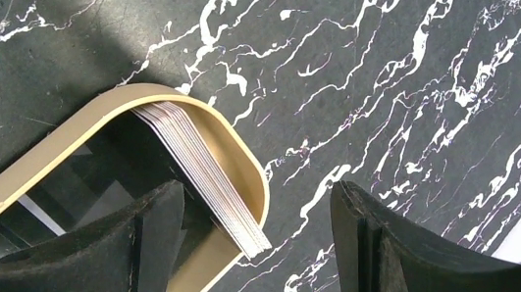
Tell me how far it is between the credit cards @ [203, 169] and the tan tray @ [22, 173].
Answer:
I get 7 cm.
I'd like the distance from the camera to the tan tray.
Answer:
About 15 cm.
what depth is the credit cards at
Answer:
It's about 16 cm away.
